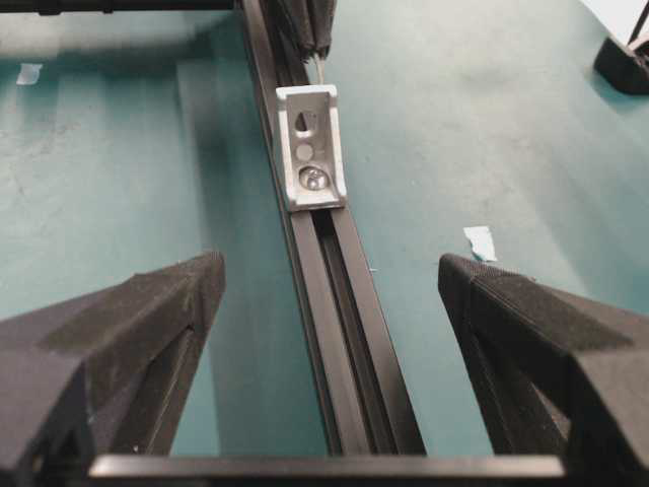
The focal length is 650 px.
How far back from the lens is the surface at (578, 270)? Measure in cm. About 23.9 centimetres.
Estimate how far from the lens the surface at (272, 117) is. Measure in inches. Maybe 8.7 inches.
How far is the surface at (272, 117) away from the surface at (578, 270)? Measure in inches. 5.0 inches
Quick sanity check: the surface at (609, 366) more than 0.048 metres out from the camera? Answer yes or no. yes
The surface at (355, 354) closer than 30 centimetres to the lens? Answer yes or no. yes
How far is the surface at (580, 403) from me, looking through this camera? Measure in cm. Around 8.8 centimetres.
